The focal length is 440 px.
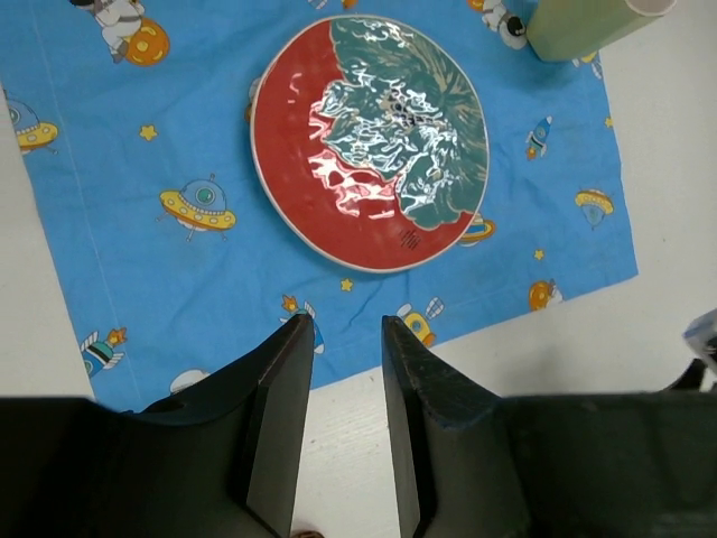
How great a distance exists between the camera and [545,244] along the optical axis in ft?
1.495

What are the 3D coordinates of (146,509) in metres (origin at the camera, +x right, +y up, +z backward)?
(-0.023, -0.026, -0.047)

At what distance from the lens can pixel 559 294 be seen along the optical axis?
1.518 ft

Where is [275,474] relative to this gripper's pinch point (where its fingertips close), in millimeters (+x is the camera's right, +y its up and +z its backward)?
(-13, -27, 55)

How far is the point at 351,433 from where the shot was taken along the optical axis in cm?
38.4

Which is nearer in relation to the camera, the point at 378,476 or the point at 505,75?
the point at 378,476

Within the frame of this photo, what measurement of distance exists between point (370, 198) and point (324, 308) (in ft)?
0.334

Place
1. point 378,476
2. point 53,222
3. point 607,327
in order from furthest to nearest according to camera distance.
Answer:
point 607,327
point 378,476
point 53,222

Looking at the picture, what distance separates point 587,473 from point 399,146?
15.02 inches

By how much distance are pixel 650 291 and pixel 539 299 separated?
0.166 m

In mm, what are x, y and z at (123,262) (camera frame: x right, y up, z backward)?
(-176, 9, -323)

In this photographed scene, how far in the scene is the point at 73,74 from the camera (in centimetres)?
31.2

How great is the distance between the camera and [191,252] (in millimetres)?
338

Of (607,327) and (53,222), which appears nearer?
(53,222)

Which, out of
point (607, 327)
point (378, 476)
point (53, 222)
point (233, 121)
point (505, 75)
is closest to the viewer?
point (53, 222)

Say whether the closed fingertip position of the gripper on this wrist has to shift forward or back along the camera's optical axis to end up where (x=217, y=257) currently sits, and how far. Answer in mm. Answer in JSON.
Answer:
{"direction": "forward", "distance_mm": 195}

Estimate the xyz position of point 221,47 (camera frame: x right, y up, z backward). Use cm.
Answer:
(-11.2, 18.1, -34.6)

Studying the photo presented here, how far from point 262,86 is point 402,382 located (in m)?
0.310

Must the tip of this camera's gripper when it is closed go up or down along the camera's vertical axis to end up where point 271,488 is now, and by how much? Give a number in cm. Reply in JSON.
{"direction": "down", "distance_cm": 2.8}

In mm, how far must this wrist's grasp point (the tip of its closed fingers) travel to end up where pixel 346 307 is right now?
232

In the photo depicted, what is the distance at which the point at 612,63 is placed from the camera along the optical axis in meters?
0.491

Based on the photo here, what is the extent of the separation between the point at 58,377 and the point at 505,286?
38.8 centimetres

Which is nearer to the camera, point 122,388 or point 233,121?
point 122,388

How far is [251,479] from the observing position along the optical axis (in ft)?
0.249

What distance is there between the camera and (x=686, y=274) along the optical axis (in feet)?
1.752

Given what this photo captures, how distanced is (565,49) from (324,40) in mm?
244

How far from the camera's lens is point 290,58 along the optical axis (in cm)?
34.6
